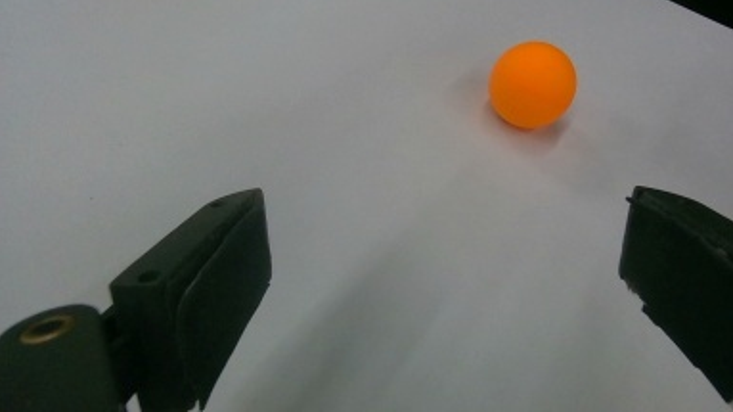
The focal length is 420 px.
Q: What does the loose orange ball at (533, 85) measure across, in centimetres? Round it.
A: 4
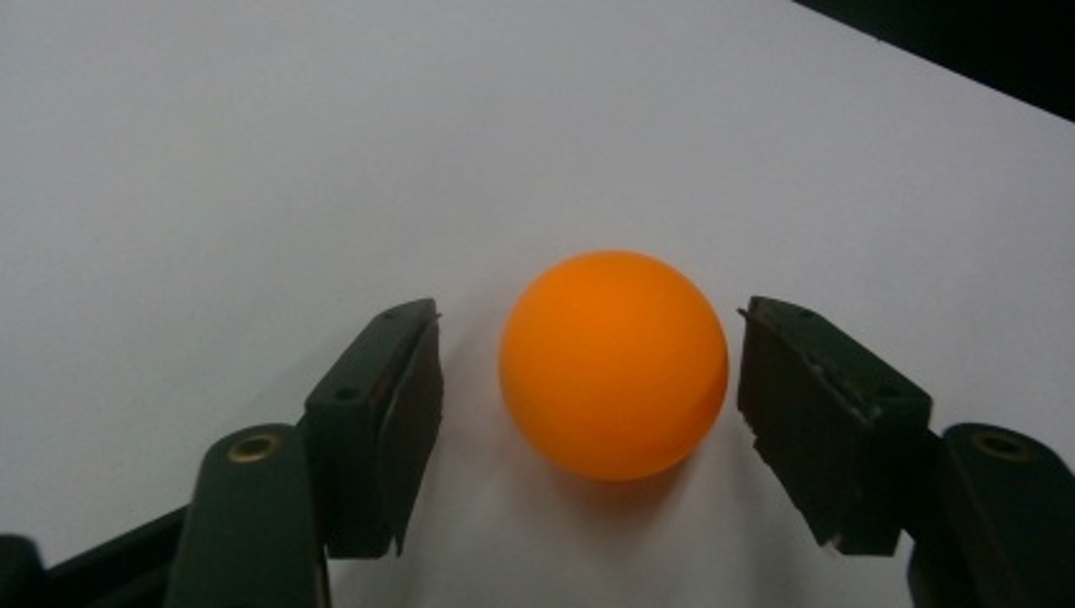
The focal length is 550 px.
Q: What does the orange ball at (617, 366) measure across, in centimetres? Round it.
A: 4
